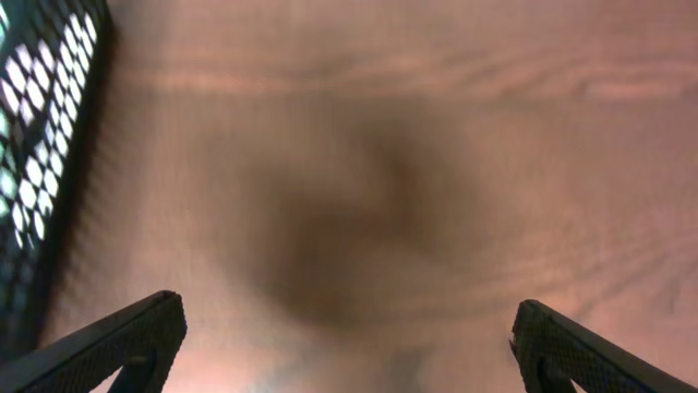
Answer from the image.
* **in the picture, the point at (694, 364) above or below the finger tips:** below
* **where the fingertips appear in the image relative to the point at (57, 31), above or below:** below
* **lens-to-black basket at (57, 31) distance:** 194 millimeters
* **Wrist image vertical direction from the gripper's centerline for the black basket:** up
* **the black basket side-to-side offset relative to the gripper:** left 160 millimeters
